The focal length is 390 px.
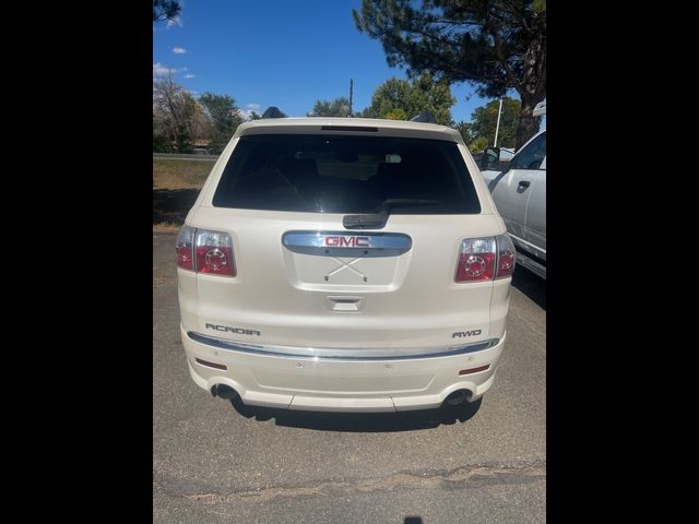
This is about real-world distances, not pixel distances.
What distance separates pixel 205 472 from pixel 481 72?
13.9 meters

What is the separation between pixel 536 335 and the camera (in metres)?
3.80

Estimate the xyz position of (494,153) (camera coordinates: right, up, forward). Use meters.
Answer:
(2.10, 1.58, 5.66)

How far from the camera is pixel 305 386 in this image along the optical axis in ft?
6.48

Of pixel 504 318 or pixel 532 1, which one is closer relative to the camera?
pixel 504 318

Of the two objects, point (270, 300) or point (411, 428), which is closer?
point (270, 300)

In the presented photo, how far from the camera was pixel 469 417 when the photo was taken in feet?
8.53

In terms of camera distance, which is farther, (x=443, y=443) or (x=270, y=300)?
(x=443, y=443)

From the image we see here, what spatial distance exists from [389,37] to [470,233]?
14.1 m

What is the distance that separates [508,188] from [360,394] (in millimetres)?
4167

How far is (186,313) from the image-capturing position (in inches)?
80.1

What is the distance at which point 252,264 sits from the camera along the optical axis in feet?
6.07

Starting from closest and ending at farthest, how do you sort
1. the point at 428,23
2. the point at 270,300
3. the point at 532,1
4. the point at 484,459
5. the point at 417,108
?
the point at 270,300, the point at 484,459, the point at 532,1, the point at 428,23, the point at 417,108

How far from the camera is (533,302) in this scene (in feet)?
15.3

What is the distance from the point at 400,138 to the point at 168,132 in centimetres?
3975

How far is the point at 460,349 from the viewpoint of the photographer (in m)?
1.99

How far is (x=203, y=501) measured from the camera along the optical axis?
1941 millimetres

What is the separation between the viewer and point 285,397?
2021 mm

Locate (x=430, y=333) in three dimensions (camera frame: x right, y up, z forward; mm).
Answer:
(404, -355, 1935)

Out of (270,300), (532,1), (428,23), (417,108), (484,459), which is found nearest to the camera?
(270,300)

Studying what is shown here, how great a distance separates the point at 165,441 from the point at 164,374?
0.79m

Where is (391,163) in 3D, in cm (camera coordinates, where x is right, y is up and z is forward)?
(27, 63, 247)

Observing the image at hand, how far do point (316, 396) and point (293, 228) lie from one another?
872 millimetres
